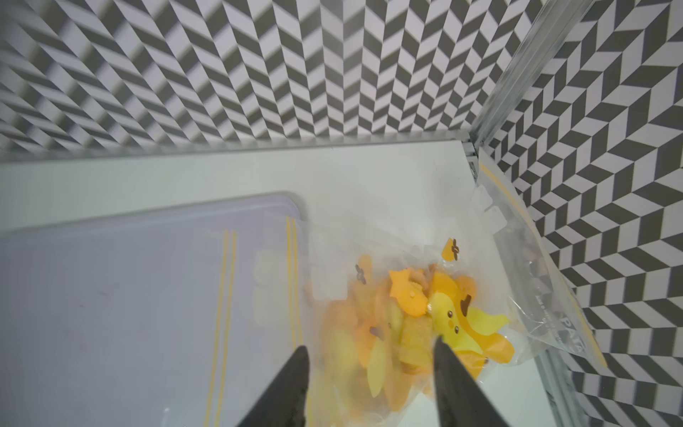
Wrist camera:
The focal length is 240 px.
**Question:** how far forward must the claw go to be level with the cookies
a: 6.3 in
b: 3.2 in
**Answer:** a: 6.3 in

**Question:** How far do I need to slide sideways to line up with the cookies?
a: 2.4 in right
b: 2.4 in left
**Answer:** a: 2.4 in right

